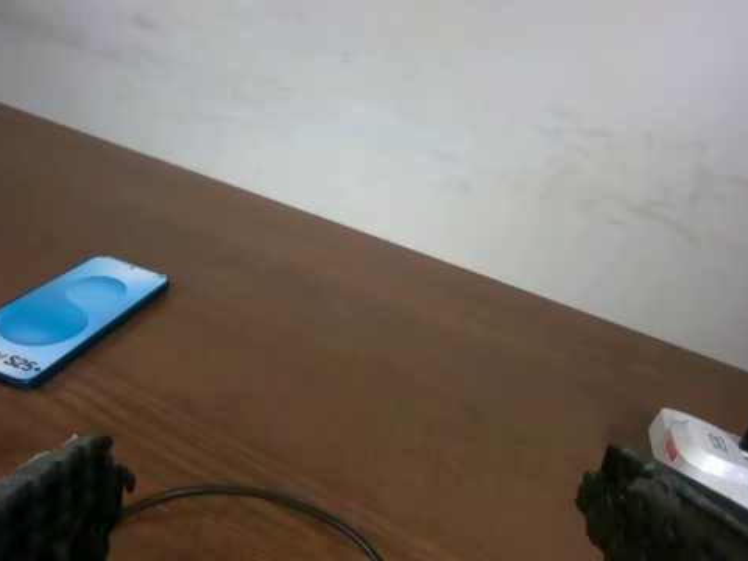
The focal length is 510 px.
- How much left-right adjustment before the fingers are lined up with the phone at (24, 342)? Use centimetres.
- Estimate: 22.8 centimetres to the left.
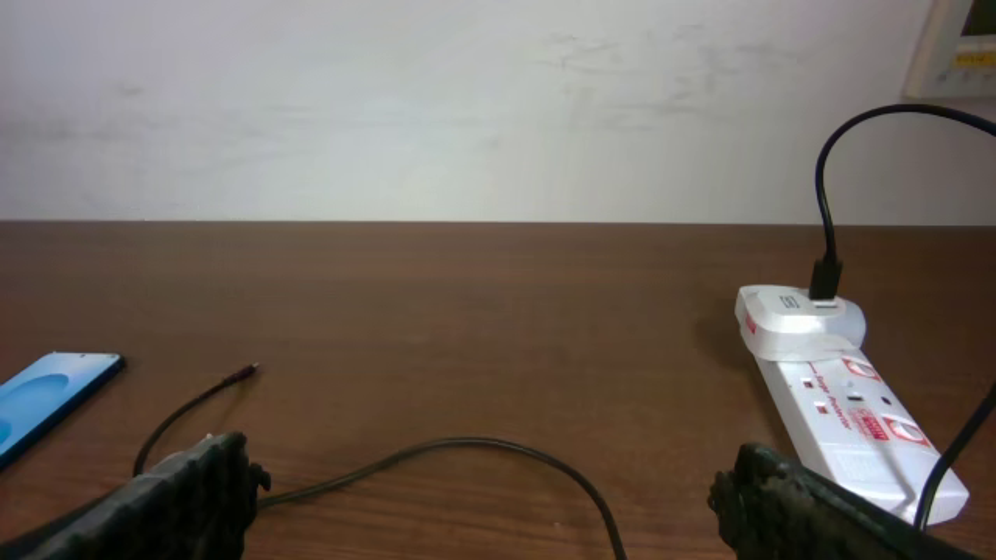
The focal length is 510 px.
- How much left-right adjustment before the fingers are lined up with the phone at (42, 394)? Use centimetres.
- Estimate: 33.8 centimetres to the left.
